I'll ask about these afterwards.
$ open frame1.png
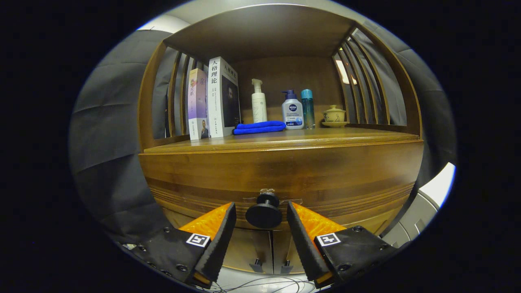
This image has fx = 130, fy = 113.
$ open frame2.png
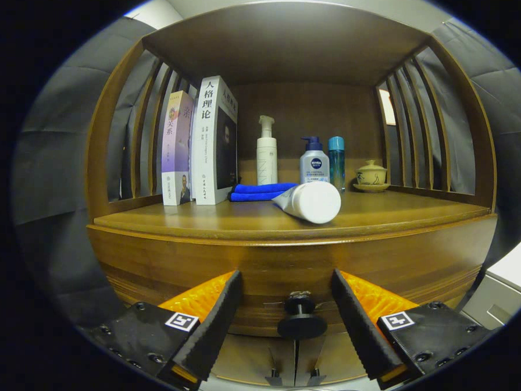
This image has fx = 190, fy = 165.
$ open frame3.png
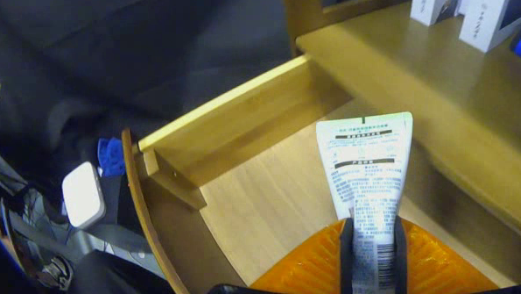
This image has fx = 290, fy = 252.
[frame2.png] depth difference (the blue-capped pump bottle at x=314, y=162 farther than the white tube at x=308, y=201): 22 cm
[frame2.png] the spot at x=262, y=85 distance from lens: 48 cm
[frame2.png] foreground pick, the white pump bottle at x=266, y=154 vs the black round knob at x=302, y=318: the black round knob
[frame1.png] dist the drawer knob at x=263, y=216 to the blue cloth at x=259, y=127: 27 cm
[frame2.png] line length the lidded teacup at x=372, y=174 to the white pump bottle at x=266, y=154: 24 cm
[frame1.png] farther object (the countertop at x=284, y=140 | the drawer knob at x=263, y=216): the countertop
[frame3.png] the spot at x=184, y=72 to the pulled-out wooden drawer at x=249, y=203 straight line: 74 cm
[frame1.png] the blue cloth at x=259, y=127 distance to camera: 35 cm
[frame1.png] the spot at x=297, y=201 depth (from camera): 16 cm
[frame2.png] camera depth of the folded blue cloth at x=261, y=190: 34 cm
